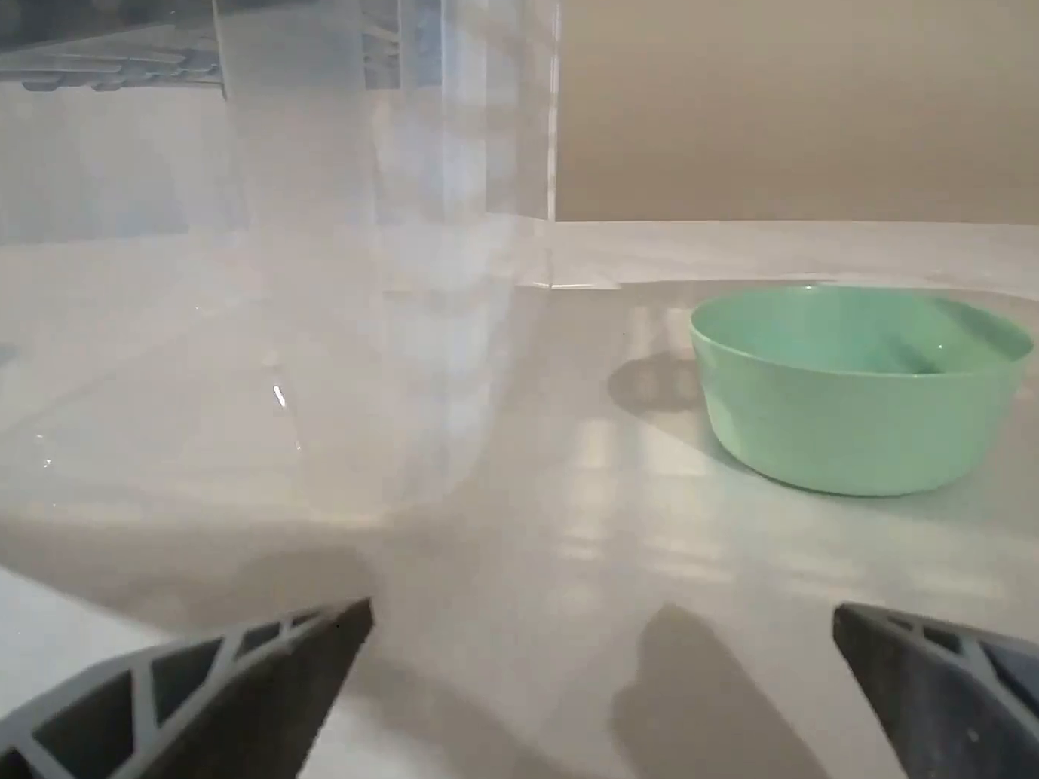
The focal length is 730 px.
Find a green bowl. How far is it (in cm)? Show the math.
Position in the image: (834, 388)
Edges: (701, 382), (1012, 399)
Size in pixels = √((1012 - 701)² + (399 - 382)²) = 311 px
Actual size ≈ 9.7 cm
Depth = focal length × actual size / size in pixels = 730 × 9.7 / 311 = 22.8 cm
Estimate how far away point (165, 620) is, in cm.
17.7
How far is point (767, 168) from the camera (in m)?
1.13
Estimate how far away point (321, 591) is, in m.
0.19
